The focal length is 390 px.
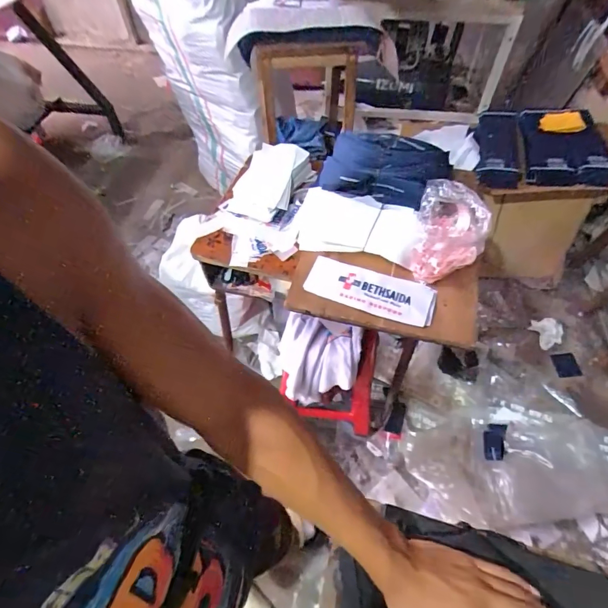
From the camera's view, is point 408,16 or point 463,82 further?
point 463,82

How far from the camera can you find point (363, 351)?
108.6 centimetres

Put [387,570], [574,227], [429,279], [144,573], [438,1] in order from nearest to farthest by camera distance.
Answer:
[144,573] < [387,570] < [429,279] < [574,227] < [438,1]

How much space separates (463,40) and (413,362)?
170.2 cm

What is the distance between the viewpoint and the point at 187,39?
4.475 feet

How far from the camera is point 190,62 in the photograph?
56.91 inches

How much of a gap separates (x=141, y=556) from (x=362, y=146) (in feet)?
3.003

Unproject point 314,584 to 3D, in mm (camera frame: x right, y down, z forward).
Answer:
(29, 814, 1136)

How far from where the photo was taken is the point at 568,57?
184.8 centimetres

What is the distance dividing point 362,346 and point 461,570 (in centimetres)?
67.5

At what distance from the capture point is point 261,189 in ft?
3.349

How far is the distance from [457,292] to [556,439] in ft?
2.608

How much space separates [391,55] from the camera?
1211mm

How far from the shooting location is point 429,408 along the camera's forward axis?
4.666ft

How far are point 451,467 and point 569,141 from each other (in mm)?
1111

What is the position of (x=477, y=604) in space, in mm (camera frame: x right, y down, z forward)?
(171, 295, 385)

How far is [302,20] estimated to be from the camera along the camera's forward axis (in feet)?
3.771

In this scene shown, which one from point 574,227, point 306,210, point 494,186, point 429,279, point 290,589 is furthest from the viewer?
point 574,227

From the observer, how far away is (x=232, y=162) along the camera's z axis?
72.11 inches

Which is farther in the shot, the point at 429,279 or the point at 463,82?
the point at 463,82

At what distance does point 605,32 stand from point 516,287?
115.6cm

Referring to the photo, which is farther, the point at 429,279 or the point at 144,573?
the point at 429,279

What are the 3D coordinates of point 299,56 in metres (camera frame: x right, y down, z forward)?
(-0.011, -0.636, 1.007)
